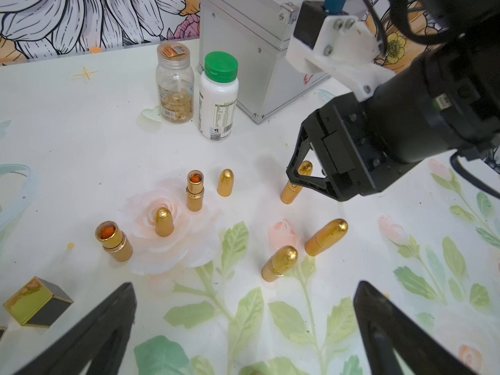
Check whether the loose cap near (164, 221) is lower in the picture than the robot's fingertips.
No.
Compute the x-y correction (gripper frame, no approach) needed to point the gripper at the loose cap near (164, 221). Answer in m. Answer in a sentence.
To center the loose cap near (164, 221) on the tool axis, the gripper moves 0.086 m to the left and 0.062 m down.
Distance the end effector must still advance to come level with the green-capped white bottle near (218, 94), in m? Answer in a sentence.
Along the tool axis, the green-capped white bottle near (218, 94) sits beyond the tool tip by 0.225 m.
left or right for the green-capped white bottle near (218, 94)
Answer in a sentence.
In this image, the green-capped white bottle near (218, 94) sits on the gripper's left.
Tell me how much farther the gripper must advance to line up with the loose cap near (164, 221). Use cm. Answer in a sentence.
Along the gripper's pointing direction, the loose cap near (164, 221) lies ahead of the fingertips by 12.2 cm.
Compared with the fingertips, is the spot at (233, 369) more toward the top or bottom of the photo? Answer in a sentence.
The spot at (233, 369) is nearer the bottom of the photo than the fingertips.
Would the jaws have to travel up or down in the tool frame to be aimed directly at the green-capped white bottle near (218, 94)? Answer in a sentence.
In the end effector's frame, the vertical direction toward the green-capped white bottle near (218, 94) is up.
